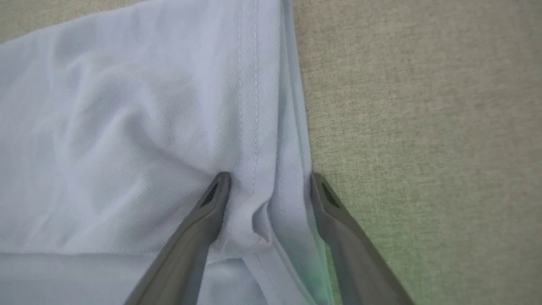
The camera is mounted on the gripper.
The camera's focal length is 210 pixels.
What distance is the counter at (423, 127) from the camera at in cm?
8.9 centimeters

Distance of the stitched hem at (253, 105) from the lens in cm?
9.1 centimeters

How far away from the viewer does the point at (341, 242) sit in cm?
6.9 centimeters

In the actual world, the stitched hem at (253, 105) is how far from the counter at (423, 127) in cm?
7.4 centimeters

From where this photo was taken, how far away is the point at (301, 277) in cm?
9.2 centimeters

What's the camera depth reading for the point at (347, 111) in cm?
9.4 centimeters

